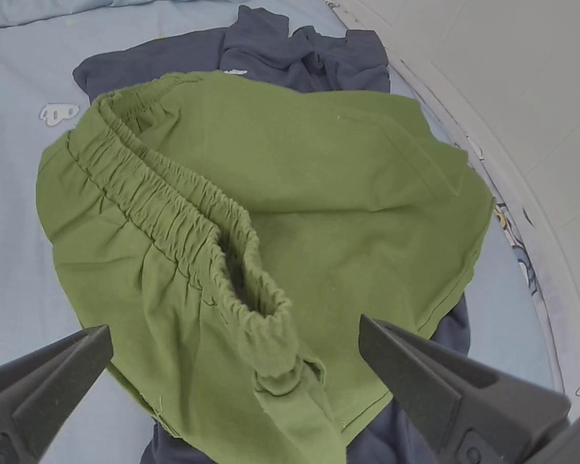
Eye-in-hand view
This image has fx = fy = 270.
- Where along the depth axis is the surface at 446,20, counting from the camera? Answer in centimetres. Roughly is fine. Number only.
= 34
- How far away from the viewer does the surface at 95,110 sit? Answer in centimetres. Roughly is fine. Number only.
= 14
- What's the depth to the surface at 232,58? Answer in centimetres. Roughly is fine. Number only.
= 29
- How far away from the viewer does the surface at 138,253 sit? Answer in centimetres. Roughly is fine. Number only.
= 13
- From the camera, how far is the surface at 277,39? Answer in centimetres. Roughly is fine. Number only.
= 33
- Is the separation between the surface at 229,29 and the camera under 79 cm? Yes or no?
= Yes.
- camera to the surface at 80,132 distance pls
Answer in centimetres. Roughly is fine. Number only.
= 13
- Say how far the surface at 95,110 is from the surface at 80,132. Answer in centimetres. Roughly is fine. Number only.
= 2
